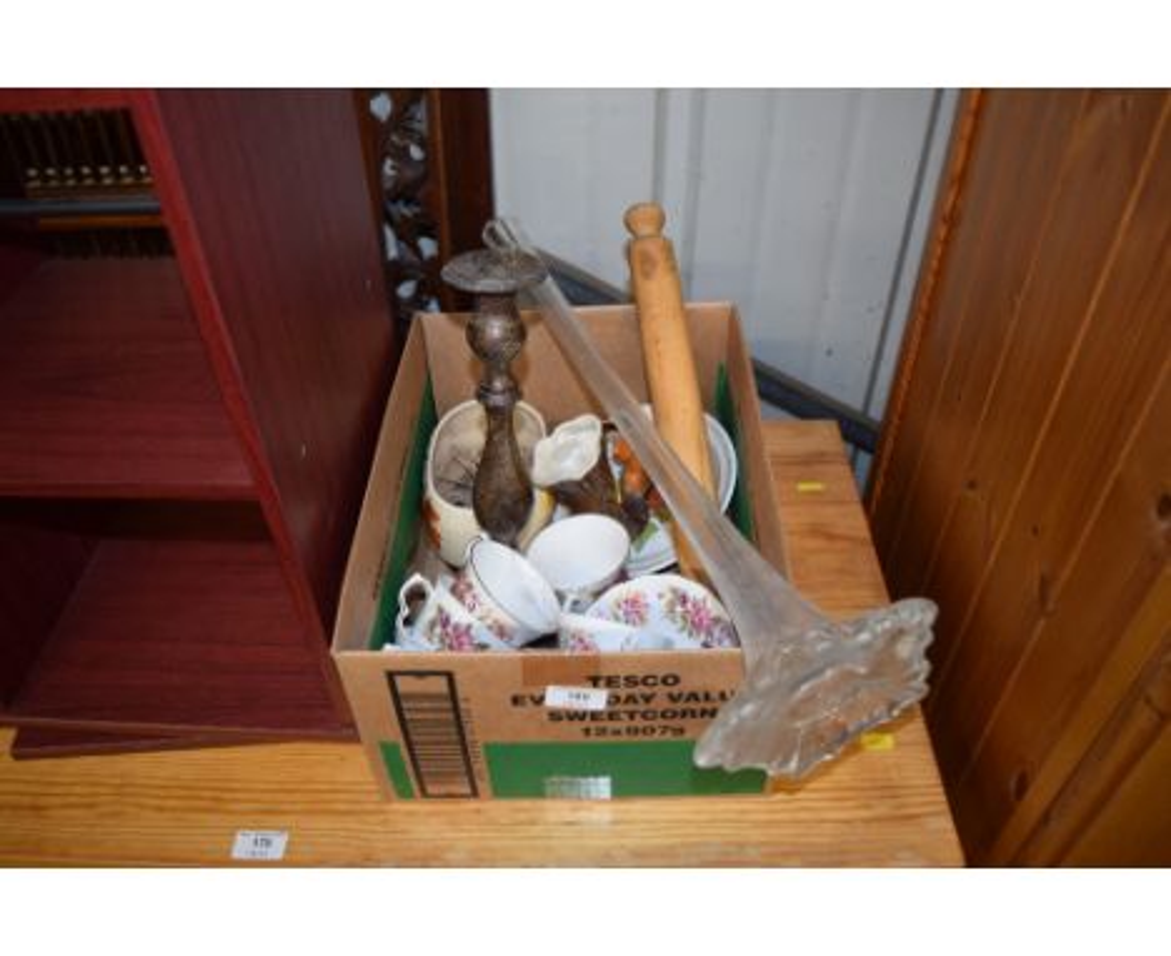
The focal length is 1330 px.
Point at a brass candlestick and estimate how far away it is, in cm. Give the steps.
Position in the image: (499, 381)
Endpoints: (491, 251), (506, 544)
Size in the image = sqrt((506 - 491)^2 + (544 - 251)^2) = 293 px
True size ≈ 22.6 cm
Depth = focal length * true size / size in the image = 1330 * 22.6 / 293 = 102.6 cm
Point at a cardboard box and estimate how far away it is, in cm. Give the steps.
Position in the image: (509, 689)
Endpoints: (499, 794), (589, 309)
Size in the image = sqrt((589 - 499)^2 + (794 - 309)^2) = 493 px
True size ≈ 37.5 cm
Depth = focal length * true size / size in the image = 1330 * 37.5 / 493 = 101.2 cm
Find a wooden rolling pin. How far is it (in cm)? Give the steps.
Position in the image: (666, 354)
Endpoints: (641, 203), (701, 574)
Size in the image = sqrt((701 - 641)^2 + (574 - 203)^2) = 376 px
True size ≈ 32.7 cm
Depth = focal length * true size / size in the image = 1330 * 32.7 / 376 = 115.7 cm
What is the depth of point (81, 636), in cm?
114.5
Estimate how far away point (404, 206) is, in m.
1.424
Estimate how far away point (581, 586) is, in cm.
106.7
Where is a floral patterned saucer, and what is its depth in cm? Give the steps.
Position in the image: (669, 611)
Endpoints: (601, 596), (734, 629)
Size in the image = sqrt((734 - 601)^2 + (629 - 596)^2) = 137 px
True size ≈ 10.7 cm
Depth = focal length * true size / size in the image = 1330 * 10.7 / 137 = 103.9 cm
